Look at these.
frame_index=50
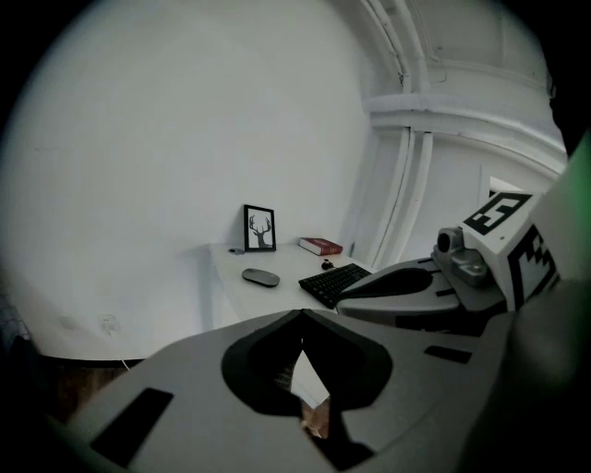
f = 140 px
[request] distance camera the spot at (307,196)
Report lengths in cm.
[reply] 80.6
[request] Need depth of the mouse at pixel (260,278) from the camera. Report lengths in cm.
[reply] 37.0
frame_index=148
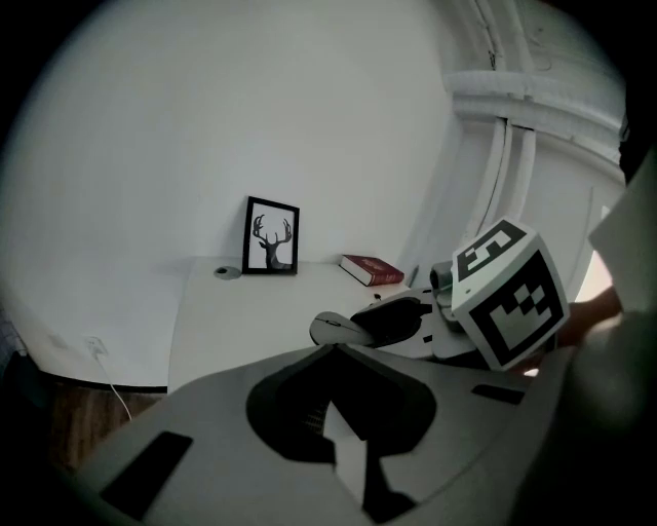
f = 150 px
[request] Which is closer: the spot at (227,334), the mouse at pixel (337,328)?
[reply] mouse at pixel (337,328)
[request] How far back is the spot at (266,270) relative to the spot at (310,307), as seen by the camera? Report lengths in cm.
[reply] 5.8
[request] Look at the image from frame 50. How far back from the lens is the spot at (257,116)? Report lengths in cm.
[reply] 46.5
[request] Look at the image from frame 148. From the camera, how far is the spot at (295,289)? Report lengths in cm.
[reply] 38.0
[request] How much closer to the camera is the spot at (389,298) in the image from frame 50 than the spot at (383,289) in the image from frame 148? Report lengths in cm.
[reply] 46.9
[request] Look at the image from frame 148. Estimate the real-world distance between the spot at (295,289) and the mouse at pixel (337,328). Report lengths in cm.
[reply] 23.4
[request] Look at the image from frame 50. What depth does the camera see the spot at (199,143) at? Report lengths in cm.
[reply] 37.8
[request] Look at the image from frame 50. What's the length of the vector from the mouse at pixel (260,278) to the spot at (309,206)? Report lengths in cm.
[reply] 59.1
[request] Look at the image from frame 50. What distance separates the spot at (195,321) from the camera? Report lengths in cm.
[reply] 54.7
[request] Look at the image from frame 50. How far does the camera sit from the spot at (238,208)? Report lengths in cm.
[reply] 56.4
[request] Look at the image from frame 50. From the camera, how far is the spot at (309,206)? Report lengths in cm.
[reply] 84.3
